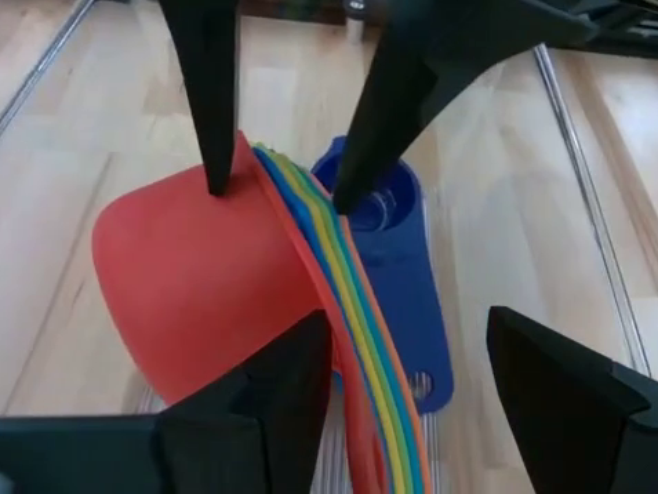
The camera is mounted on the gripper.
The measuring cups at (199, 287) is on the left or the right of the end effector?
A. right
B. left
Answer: B.
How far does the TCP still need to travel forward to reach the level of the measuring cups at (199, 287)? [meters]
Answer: 0.010 m
